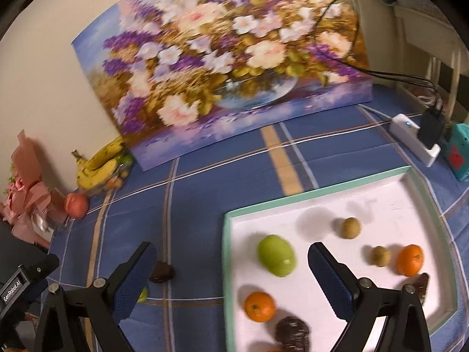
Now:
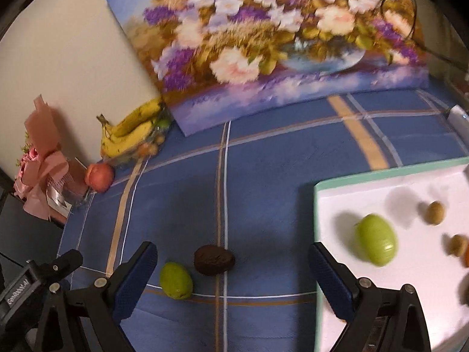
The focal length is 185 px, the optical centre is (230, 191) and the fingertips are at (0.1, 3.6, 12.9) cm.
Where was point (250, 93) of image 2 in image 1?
[192, 132]
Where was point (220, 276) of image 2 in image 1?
[165, 283]
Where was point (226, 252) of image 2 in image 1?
[168, 266]
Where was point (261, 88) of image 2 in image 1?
[201, 127]
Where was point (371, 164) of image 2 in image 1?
[285, 190]
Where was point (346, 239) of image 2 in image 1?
[255, 256]
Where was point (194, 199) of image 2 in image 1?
[148, 225]
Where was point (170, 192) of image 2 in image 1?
[131, 220]
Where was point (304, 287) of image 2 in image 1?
[219, 292]
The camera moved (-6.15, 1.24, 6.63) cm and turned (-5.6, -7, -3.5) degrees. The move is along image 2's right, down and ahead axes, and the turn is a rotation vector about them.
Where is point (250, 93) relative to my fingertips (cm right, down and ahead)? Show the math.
Match in image 1: (192, 132)
Lens distortion: too large to triangulate
Estimated depth ≈ 29.1 cm
Right of the camera ≈ 3.5 cm
Down from the camera ≈ -17.2 cm
From the fingertips = (right, down, depth) − fingertips = (3.5, -17.2, 29.1) − (0.1, 3.6, 12.9) = (3.4, -20.8, 16.2) cm
Is that point where the fingertips would close? no
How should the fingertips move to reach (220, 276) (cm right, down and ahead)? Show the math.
Match in image 1: (165, 283)
Lens distortion: too large to triangulate
Estimated depth ≈ 19.4 cm
Right of the camera ≈ -1.2 cm
Down from the camera ≈ 9.6 cm
From the fingertips = (right, down, depth) − fingertips = (-1.2, 9.6, 19.4) − (0.1, 3.6, 12.9) = (-1.3, 6.0, 6.5) cm
Is that point where the fingertips would close? no
